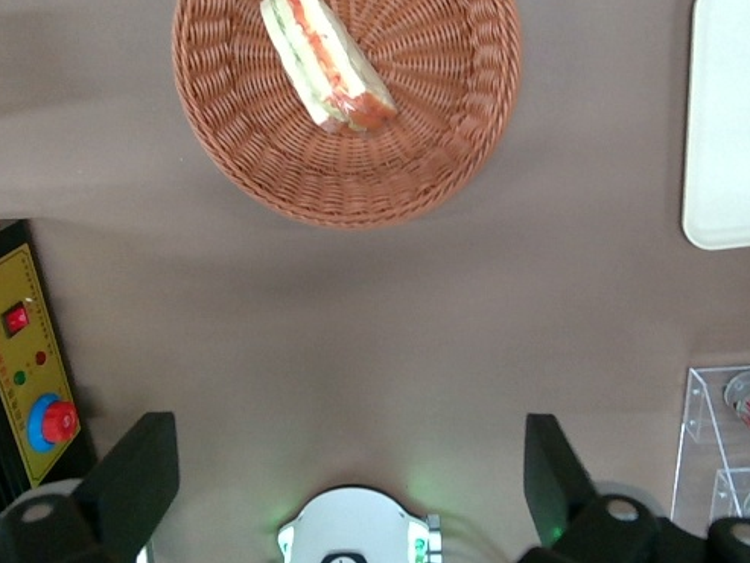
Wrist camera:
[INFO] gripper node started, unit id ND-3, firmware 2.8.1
Please estimate how far the basket at x=423, y=49 lies ahead of the gripper tips along its pointing axis. -> About 39.5 centimeters along the axis.
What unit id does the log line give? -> The unit id is ND-3.
Do you need to move left to be aligned with the basket at x=423, y=49? True or false? -> False.
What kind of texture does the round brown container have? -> It has a woven, wicker-like texture.
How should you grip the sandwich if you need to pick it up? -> Close the gripper gently across its narrow sides so the soft bread and filling aren't squashed.
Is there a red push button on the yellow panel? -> Yes, there is.
